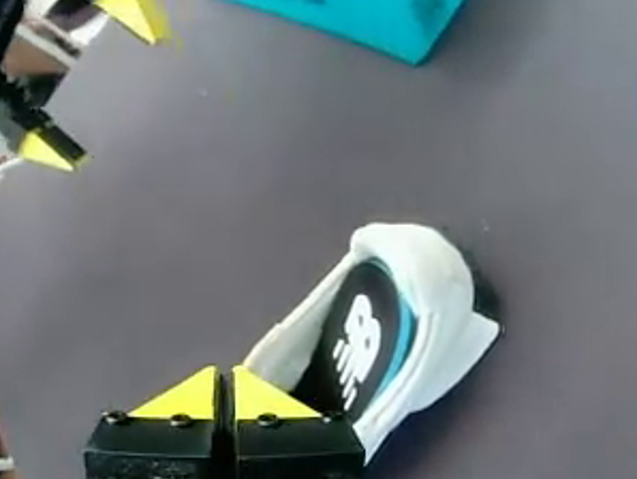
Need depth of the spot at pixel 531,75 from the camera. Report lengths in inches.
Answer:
12.0
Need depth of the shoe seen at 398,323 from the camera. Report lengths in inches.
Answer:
8.0
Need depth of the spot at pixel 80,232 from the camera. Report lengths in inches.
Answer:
19.7
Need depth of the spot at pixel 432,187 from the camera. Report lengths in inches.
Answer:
12.6
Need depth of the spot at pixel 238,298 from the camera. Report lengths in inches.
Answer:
14.4
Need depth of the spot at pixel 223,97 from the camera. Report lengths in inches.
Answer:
17.7
